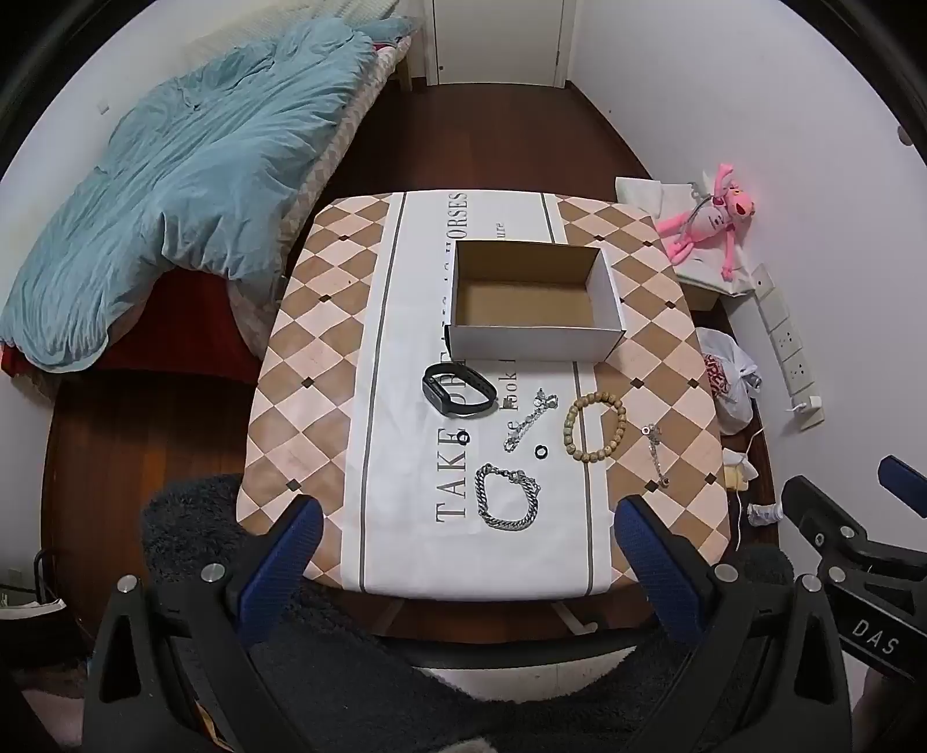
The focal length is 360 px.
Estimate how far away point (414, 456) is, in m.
0.36
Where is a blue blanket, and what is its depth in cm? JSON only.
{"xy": [194, 184], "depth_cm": 34.9}
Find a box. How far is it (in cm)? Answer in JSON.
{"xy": [522, 302], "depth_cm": 42.9}
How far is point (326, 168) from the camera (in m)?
0.62
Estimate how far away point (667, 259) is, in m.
0.47
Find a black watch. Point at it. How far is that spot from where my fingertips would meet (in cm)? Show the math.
Where the fingertips would meet: at (465, 486), depth ≈ 13.1 cm
Black watch: at (433, 388), depth ≈ 35.4 cm
Forward = object depth − fingertip depth = 35.4 − 13.1 = 22.3 cm
Right of the fingertips ≈ -3.3 cm
Down from the fingertips ≈ -4.0 cm
Distance = √(forward² + right² + down²) = √(22.3² + (-3.3)² + (-4.0)²) = 22.9 cm
